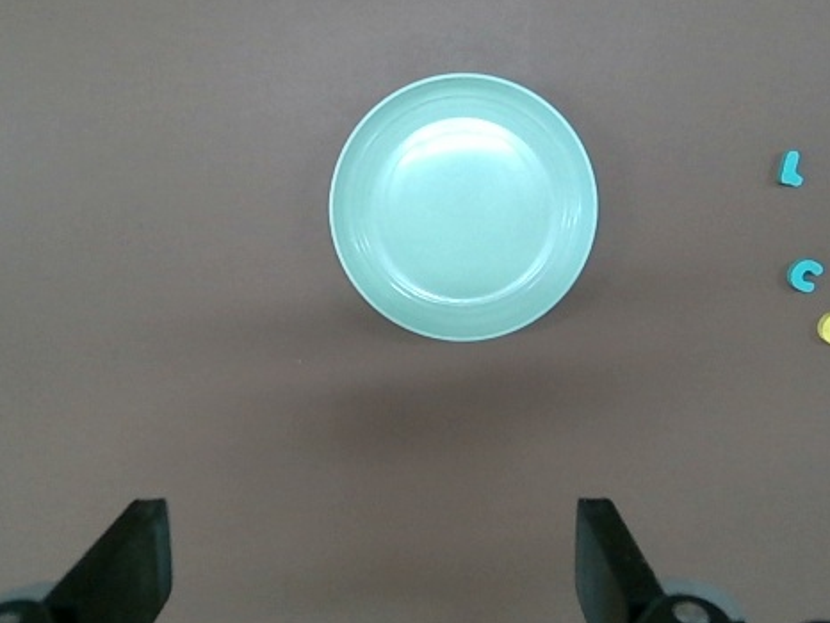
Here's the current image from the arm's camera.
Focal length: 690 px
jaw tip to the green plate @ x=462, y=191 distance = 38 cm
